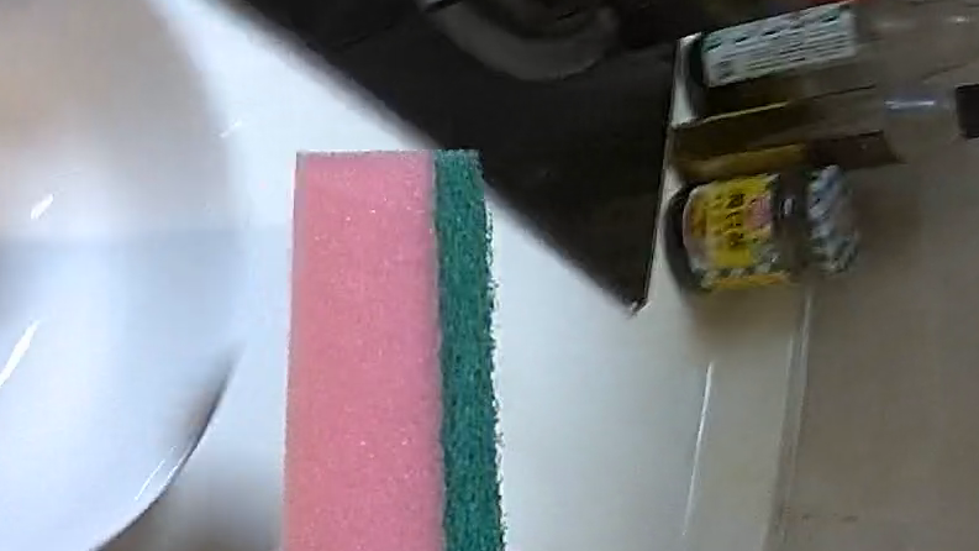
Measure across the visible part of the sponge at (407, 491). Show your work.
Real span: about 2.9 cm
Endpoints: (287, 491), (496, 491)
Span in pixels = 496 - 287 = 209 px
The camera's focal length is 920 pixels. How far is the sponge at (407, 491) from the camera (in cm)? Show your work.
Distance = focal length * real span / span in pixels = 920 * 2.9 / 209 = 12.8 cm
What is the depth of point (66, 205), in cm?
28.3
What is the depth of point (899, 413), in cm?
48.7
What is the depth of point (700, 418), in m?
0.563
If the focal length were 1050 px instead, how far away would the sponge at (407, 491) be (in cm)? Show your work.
Distance = focal length * real span / span in pixels = 1050 * 2.9 / 209 = 14.6 cm
